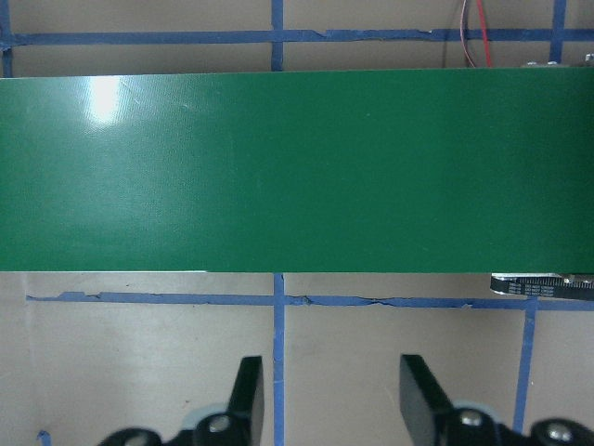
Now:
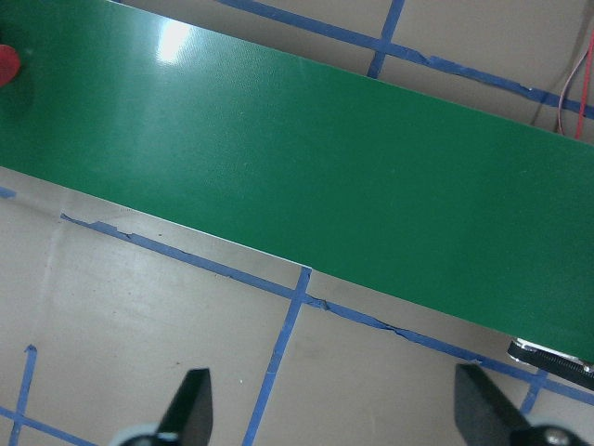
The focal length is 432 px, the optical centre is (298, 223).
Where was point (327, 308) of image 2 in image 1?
[309, 302]
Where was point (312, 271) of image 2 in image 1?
[284, 272]
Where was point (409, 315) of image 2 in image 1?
[390, 283]
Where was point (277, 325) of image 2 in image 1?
[269, 334]
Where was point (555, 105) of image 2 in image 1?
[458, 39]
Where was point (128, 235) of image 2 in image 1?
[97, 295]
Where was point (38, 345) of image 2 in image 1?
[48, 428]
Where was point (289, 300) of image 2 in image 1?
[271, 307]
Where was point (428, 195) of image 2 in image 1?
[361, 166]
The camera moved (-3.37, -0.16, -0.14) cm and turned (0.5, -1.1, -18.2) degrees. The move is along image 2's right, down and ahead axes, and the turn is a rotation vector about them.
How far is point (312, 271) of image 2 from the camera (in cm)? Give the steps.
In image 1: (284, 272)
Lens distortion: small
Corrected for the turn = (284, 272) rotated by (-0.5, 1.1, 18.2) degrees = (277, 270)
Shift in x = 277 - 312 = -35 px
Pixels from centre = 277 - 298 = -21 px
Depth = (focal length * move right - pixels from centre * move ahead) / shift = (432 * (-3.37) - (-21) * (-0.14)) / (-35) = (-1455.84 - 2.94) / (-35) = -1458.78 / (-35) = 41.7 cm
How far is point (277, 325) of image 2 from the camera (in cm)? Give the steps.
In image 1: (269, 334)
Lens distortion: small
Corrected for the turn = (269, 334) rotated by (-0.5, 1.1, 18.2) degrees = (243, 324)
Shift in x = 243 - 277 = -34 px
Pixels from centre = 243 - 298 = -55 px
Depth = (focal length * move right - pixels from centre * move ahead) / shift = (432 * (-3.37) - (-55) * (-0.14)) / (-34) = (-1455.84 - 7.7) / (-34) = -1463.54 / (-34) = 43.0 cm
